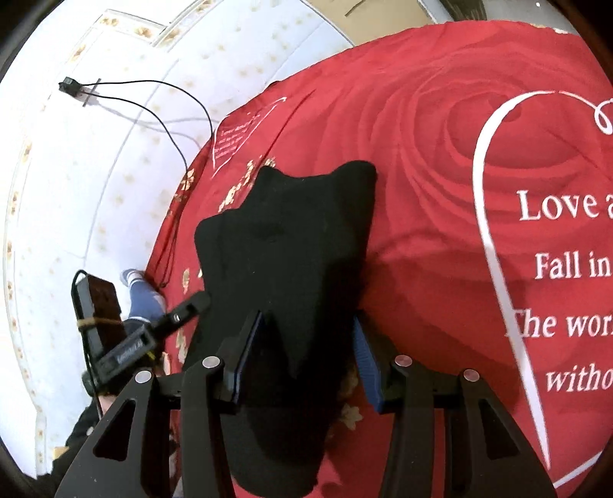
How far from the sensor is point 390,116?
0.14 meters

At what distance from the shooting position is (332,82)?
0.746ft

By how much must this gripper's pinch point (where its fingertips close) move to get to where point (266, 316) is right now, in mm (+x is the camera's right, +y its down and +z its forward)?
(-23, -2, 3)

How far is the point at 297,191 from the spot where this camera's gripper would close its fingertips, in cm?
8.1

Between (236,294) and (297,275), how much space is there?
0.06 metres

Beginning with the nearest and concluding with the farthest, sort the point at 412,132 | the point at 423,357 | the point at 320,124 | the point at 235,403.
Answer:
the point at 235,403 → the point at 423,357 → the point at 412,132 → the point at 320,124

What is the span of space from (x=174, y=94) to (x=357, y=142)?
0.55m

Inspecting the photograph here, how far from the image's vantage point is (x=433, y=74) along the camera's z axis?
11.8 cm

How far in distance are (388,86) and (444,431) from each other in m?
0.23

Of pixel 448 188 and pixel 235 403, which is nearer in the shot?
pixel 235 403

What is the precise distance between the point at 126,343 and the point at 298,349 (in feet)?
0.48

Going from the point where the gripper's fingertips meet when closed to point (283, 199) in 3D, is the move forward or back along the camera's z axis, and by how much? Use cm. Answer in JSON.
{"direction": "forward", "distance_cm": 2.6}

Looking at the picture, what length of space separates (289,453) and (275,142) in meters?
0.31

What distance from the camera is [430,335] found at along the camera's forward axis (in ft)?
0.29

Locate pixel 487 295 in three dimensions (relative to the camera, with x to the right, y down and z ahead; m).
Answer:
(0.075, 0.016, 0.074)

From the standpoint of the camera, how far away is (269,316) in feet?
0.43

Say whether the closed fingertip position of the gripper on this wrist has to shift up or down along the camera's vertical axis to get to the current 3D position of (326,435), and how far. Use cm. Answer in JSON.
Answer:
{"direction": "down", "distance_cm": 6.5}

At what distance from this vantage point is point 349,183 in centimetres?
12.9

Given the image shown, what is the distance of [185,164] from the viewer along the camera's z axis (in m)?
0.51

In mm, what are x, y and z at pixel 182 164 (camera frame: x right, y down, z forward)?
(-308, -233, 501)

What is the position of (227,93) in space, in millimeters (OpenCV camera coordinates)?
(-202, -427, 481)

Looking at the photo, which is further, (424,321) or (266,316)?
(266,316)

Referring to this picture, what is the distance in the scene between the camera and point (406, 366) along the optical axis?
71 millimetres

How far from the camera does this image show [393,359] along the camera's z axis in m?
0.08

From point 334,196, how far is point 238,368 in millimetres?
99

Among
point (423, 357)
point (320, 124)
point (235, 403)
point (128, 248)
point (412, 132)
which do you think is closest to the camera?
point (235, 403)

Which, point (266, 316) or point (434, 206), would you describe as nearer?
point (434, 206)
